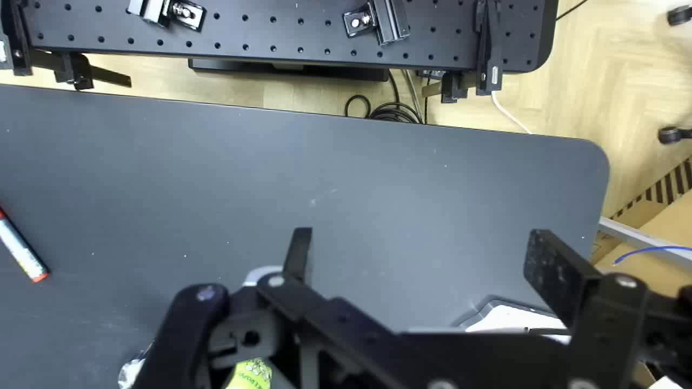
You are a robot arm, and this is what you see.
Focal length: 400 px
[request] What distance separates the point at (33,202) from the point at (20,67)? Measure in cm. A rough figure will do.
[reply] approx. 19cm
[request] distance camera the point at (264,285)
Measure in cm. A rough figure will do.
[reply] approx. 11cm
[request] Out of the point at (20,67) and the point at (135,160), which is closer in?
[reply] the point at (20,67)
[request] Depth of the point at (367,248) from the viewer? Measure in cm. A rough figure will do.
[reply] approx. 58cm
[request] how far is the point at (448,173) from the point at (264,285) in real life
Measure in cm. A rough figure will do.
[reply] approx. 49cm
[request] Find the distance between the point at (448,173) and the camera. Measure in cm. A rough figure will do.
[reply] approx. 56cm
